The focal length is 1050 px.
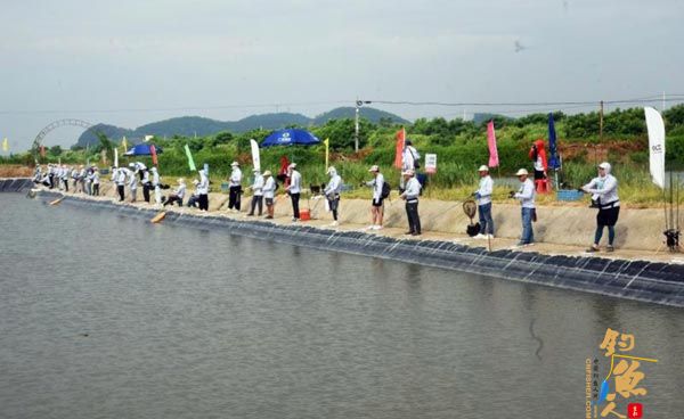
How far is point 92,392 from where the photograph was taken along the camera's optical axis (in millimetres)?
11336

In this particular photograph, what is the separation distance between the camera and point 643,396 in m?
10.6

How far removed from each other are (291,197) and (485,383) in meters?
21.7

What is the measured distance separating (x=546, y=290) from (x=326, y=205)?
42.9ft

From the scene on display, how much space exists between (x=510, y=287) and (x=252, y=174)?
99.5ft

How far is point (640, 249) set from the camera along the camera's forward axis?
20.0m

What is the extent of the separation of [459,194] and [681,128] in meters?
38.2

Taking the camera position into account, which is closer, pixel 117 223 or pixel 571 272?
pixel 571 272

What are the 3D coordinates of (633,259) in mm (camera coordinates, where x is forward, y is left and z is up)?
(18109, -5041, -858)

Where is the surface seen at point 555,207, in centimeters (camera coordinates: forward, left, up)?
(2411, -492, 4)

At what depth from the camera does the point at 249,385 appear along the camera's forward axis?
1151 centimetres

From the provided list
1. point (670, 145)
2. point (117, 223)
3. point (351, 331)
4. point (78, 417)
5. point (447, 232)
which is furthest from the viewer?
point (670, 145)

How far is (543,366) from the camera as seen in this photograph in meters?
12.1

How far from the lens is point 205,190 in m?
39.4

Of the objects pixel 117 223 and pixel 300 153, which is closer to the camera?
pixel 117 223

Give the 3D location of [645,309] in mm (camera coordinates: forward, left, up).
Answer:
(15883, -4611, -1514)

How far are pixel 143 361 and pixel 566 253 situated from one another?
990 cm

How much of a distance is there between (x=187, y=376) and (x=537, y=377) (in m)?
3.96

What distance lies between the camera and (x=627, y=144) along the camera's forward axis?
59250 millimetres

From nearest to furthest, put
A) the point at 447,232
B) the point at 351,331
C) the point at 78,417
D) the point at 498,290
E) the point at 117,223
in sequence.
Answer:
the point at 78,417, the point at 351,331, the point at 498,290, the point at 447,232, the point at 117,223

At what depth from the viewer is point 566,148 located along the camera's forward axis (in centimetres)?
5662

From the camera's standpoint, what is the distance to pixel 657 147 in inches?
726

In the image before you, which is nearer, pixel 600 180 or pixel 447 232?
pixel 600 180
